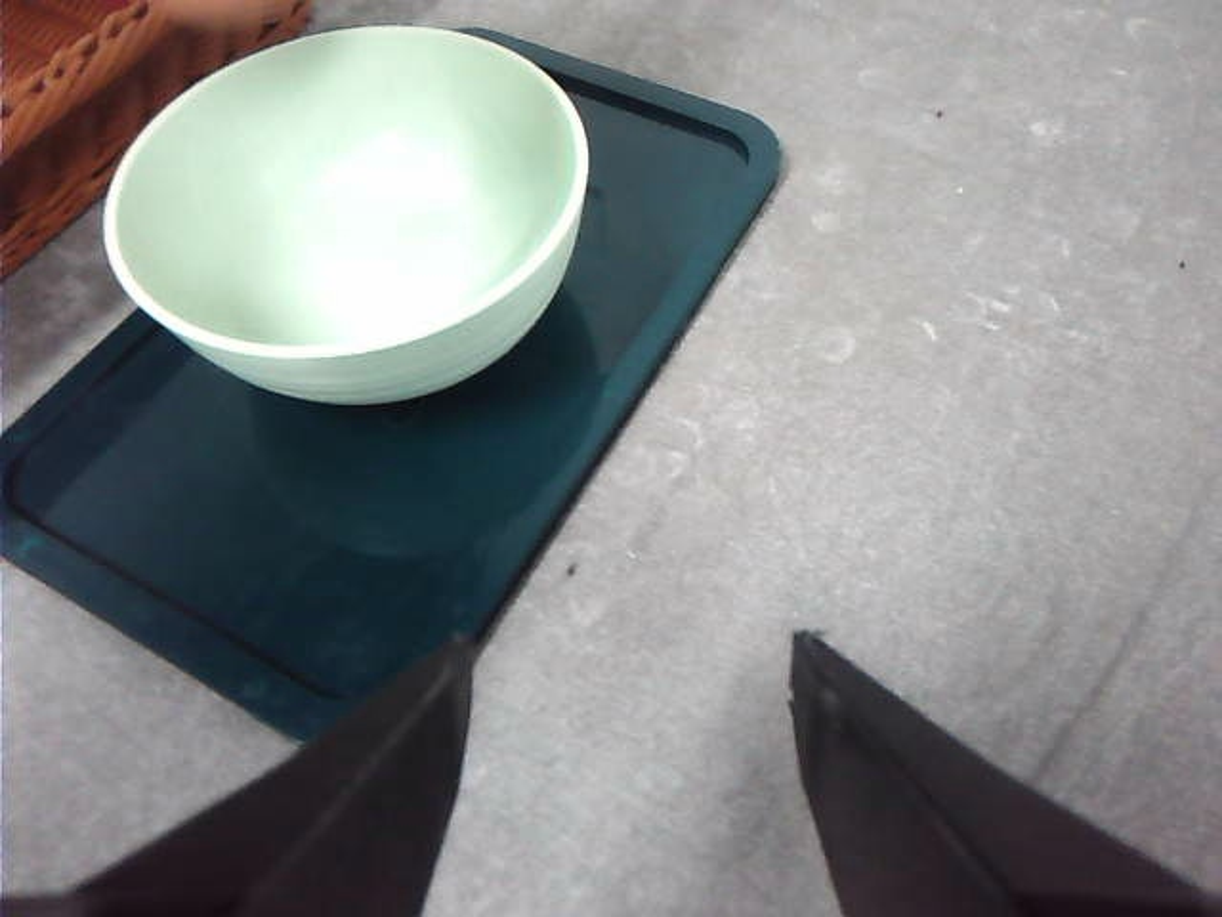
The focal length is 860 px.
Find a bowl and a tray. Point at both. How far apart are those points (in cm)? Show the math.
Bowl: pixel (348, 209), depth ≈ 29.3 cm
Tray: pixel (631, 308), depth ≈ 29.0 cm
Offset across the image ≈ 10.1 cm
Depth offset = 29.3 - 29.0 = 0.3 cm
Straight-line distance = √(offset across the image² + depth offset²) = √(10.1² + 0.3²) = 10.1 cm
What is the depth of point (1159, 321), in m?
0.288
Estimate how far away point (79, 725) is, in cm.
22.4
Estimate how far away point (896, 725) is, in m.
0.096
